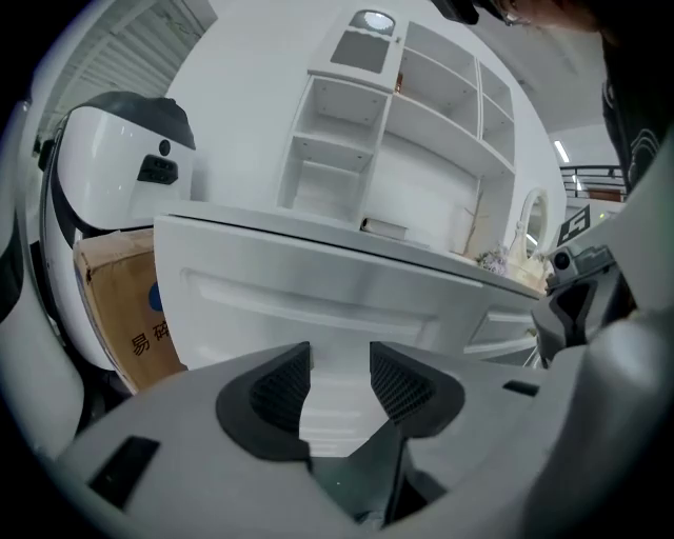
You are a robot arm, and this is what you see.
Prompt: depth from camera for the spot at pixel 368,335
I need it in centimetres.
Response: about 14.1 centimetres

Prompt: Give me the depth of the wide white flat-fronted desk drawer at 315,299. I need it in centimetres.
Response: about 13.8 centimetres

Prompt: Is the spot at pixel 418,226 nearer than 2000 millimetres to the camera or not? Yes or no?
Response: yes

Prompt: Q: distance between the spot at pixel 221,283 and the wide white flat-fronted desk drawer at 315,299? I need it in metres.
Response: about 0.086 metres

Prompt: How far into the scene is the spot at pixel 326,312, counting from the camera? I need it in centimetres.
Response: about 13.4 centimetres

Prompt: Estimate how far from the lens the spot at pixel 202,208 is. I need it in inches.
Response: about 5.0 inches

